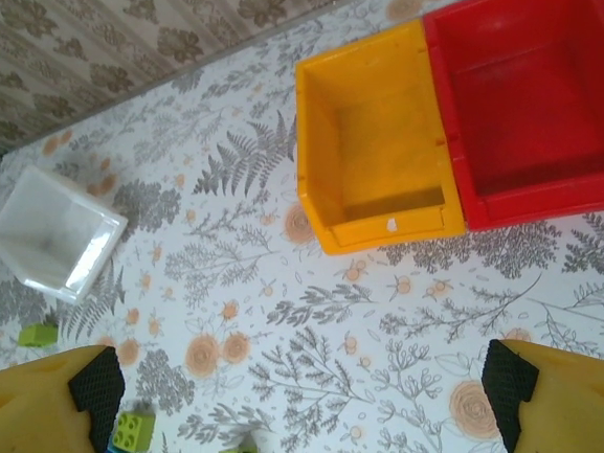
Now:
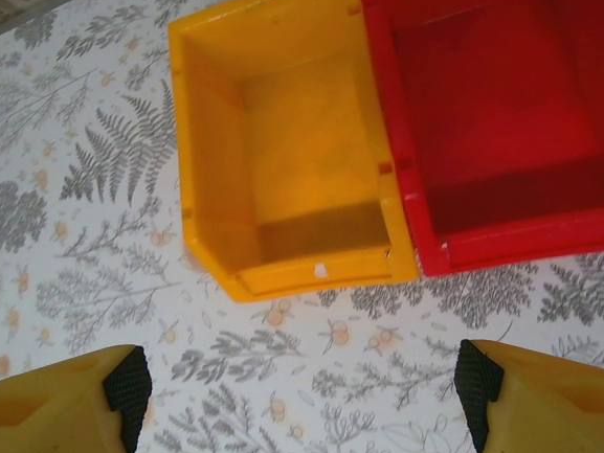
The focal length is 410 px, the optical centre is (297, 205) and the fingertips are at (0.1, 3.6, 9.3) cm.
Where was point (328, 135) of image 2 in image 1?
[400, 143]
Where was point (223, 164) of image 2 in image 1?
[324, 156]
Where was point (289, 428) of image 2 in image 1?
[359, 359]
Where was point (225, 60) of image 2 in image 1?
[329, 90]
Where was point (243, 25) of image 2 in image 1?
[345, 64]
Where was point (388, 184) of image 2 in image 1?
[442, 152]
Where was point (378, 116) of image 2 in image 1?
[436, 111]
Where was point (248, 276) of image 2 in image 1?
[338, 230]
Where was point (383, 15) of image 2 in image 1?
[442, 54]
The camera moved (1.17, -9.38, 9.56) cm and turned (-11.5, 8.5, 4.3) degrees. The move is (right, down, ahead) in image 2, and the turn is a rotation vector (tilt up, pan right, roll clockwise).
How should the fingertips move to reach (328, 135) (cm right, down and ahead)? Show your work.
Match in image 1: (400, 143)
Lens distortion: small
Corrected for the turn = (400, 143) rotated by (11.5, -8.5, -4.3) degrees = (333, 52)
Parallax in y = 52 − 135 = -83 px
Pixels from centre = 52 − 205 = -153 px
Depth = (focal length × move down − pixels from centre × move ahead) ÷ parallax = (410 × (-9.38) − (-153) × 9.56) ÷ (-83) = (-3845.8 − (-1462.68)) ÷ (-83) = -2383.12 ÷ (-83) = 28.7 cm
Right of the camera = (x − centre x) × depth ÷ focal length = (328 − 297) × 28.7 ÷ 410 = 2.2 cm
Down from the camera = (y − centre y) × depth ÷ focal length = (135 − 205) × 28.7 ÷ 410 = -4.9 cm
From the fingertips = (right, down, depth) − fingertips = (2.2, -4.9, 28.7) − (0.1, 3.6, 9.3) = (2.1, -8.5, 19.4) cm
Is that point where the fingertips would close? no
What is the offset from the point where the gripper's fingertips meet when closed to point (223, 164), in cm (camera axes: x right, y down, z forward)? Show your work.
Match in image 1: (324, 156)
Lens distortion: small
Corrected for the turn = (324, 156) rotated by (11.5, -8.5, -4.3) degrees = (256, 69)
Parallax in y = 69 − 164 = -95 px
Pixels from centre = 69 − 205 = -136 px
Depth = (focal length × move down − pixels from centre × move ahead) ÷ parallax = (410 × (-9.38) − (-136) × 9.56) ÷ (-95) = (-3845.8 − (-1300.16)) ÷ (-95) = -2545.64 ÷ (-95) = 26.8 cm
Right of the camera = (x − centre x) × depth ÷ focal length = (223 − 297) × 26.8 ÷ 410 = -4.8 cm
Down from the camera = (y − centre y) × depth ÷ focal length = (164 − 205) × 26.8 ÷ 410 = -2.7 cm
From the fingertips = (right, down, depth) − fingertips = (-4.8, -2.7, 26.8) − (0.1, 3.6, 9.3) = (-4.9, -6.3, 17.5) cm
Is that point where the fingertips would close? no
